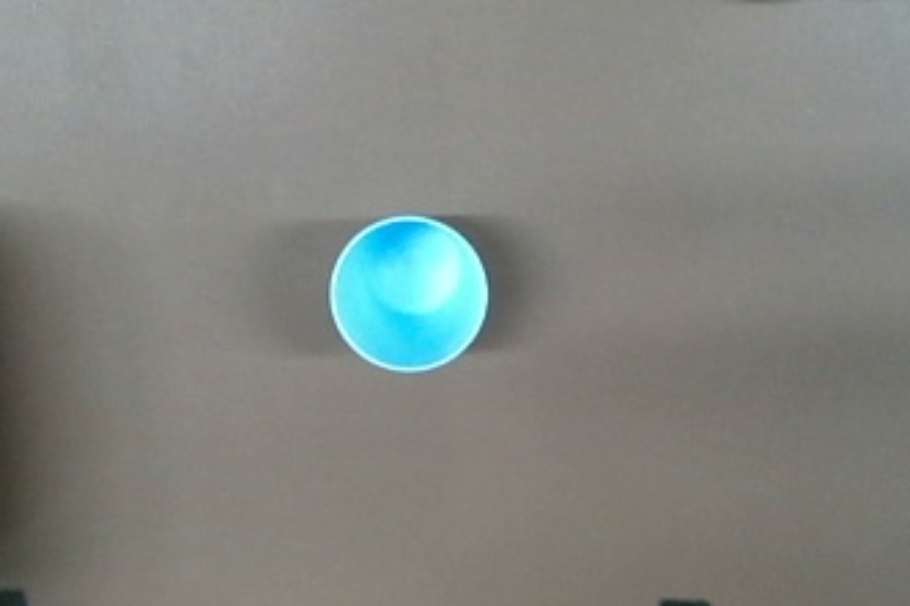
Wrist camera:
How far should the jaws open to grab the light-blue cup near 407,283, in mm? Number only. 82
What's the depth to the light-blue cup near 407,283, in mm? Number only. 595
